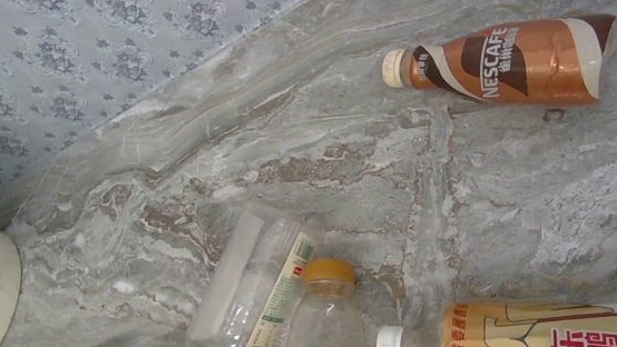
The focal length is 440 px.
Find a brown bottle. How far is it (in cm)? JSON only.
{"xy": [537, 61], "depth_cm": 29.2}
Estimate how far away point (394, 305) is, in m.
0.336
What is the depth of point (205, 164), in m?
0.485
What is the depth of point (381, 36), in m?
0.432
